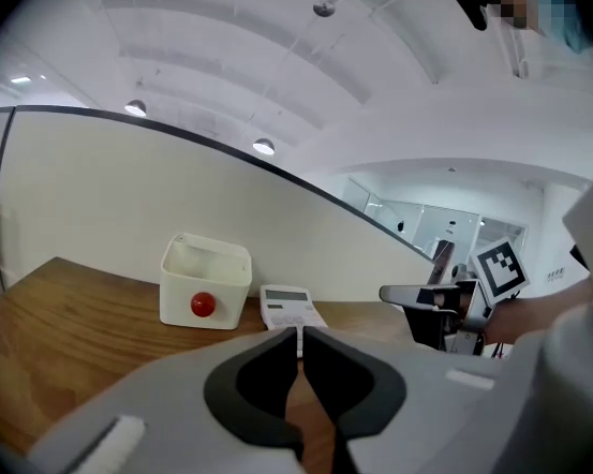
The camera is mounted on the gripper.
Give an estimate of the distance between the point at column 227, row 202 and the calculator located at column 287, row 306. 21.9 cm
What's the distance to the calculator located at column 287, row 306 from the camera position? 29.2 cm
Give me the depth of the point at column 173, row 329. 17.0 cm
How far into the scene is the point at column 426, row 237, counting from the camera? 269.6 cm
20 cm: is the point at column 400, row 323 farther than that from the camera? Yes
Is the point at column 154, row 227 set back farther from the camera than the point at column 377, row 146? No
